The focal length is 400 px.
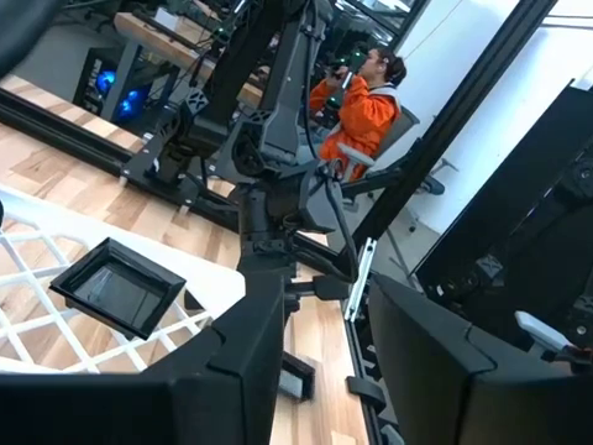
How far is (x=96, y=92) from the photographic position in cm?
236.6

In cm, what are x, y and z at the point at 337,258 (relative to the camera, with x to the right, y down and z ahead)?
(7.9, 7.0, 77.1)

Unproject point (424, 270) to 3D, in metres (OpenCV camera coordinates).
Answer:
(0.997, 0.372, 3.123)

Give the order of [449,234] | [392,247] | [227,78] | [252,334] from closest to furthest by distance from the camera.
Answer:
[252,334] < [227,78] < [449,234] < [392,247]

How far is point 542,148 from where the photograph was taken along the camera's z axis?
2584 millimetres

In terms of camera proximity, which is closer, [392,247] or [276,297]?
[276,297]

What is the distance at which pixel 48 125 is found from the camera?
659 millimetres

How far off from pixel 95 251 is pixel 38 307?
0.630ft

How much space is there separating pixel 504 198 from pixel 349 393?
8.396 feet

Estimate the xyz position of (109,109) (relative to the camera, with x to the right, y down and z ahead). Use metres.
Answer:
(-0.966, -0.583, 2.051)

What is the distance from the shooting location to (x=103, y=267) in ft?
0.85

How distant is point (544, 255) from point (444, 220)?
1.73m

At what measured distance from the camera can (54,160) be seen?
1.991 ft

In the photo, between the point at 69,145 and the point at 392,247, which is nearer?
the point at 69,145

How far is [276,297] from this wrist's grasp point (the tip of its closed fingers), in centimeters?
2.5

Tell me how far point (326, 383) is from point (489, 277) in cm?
42.1

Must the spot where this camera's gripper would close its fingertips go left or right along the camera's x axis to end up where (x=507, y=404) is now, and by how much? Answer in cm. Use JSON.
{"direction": "right", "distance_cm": 1.7}

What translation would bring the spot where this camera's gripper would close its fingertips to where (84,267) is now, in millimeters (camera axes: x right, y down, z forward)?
(-143, 8, 141)

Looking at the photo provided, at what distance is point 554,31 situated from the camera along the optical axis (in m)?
3.65

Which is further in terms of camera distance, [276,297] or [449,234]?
[449,234]

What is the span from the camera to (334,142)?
220.8 cm

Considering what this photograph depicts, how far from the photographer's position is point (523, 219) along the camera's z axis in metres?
2.47

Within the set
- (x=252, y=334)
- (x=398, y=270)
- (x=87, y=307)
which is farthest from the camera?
(x=398, y=270)

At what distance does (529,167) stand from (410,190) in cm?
236.3

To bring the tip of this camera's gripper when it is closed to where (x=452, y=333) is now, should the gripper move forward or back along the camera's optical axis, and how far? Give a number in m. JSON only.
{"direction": "back", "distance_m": 0.038}

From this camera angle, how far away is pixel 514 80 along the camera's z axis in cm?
377.8

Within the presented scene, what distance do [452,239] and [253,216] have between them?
2803 millimetres
